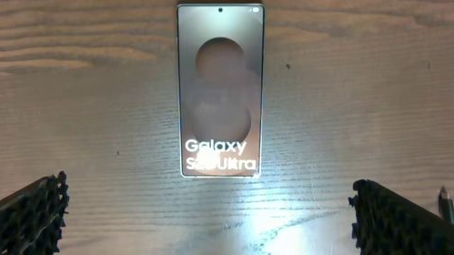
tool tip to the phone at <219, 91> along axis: 17 cm
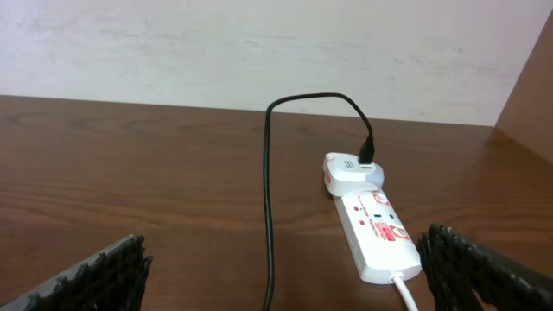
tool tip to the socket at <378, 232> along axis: 17 cm
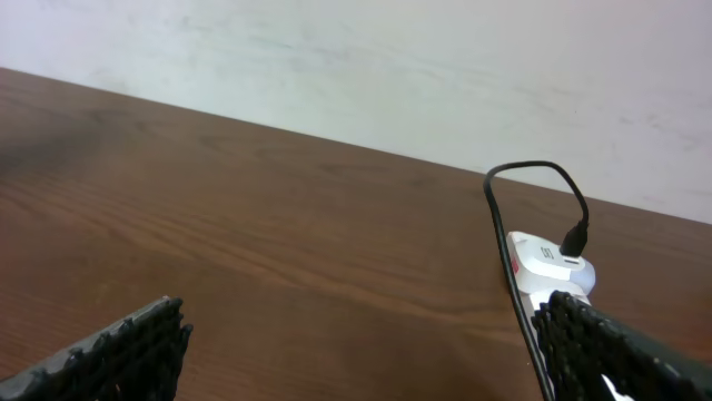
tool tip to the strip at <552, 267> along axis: 19 cm
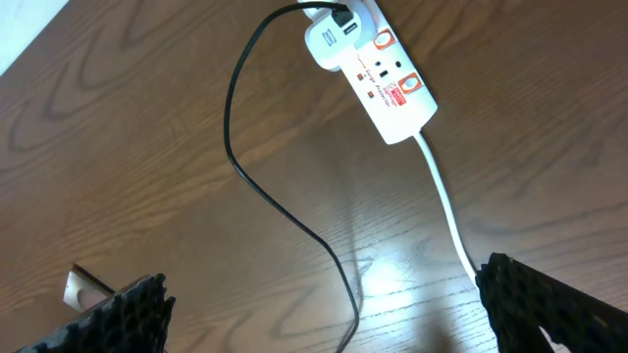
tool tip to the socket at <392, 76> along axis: 28 cm
